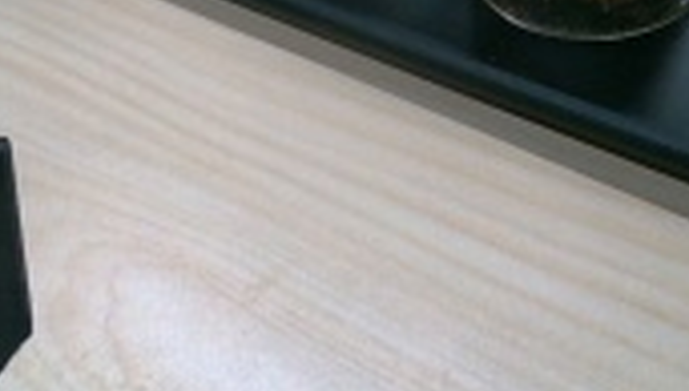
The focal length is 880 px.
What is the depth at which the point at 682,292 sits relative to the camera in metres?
0.184

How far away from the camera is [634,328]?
0.591ft

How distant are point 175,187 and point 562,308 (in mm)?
97

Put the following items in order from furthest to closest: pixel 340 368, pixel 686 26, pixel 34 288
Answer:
pixel 686 26 > pixel 34 288 > pixel 340 368

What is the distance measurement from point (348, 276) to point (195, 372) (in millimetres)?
38

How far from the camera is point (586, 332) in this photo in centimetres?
18.0

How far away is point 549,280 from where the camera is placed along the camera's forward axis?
19.0 centimetres

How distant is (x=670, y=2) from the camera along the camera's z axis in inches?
8.62

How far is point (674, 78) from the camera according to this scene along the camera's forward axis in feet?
0.695

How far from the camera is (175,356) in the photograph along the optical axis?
0.617 feet

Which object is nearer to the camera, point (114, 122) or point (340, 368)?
point (340, 368)

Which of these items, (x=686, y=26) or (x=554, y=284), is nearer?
(x=554, y=284)

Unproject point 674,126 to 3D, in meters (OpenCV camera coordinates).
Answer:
(0.077, -0.016, 0.202)

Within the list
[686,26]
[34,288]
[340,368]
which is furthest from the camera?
[686,26]

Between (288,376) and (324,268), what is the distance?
0.089 ft

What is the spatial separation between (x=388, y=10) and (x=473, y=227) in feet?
0.243

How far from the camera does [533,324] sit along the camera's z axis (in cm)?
18.3

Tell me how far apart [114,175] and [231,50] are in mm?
52

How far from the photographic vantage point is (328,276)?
0.196 meters

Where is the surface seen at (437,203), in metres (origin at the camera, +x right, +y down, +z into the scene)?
(0.022, 0.002, 0.206)

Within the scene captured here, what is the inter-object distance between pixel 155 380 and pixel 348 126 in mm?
80

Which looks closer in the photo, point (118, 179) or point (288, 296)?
point (288, 296)

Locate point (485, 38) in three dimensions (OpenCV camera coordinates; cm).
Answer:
(3.7, -4.2, 22.9)
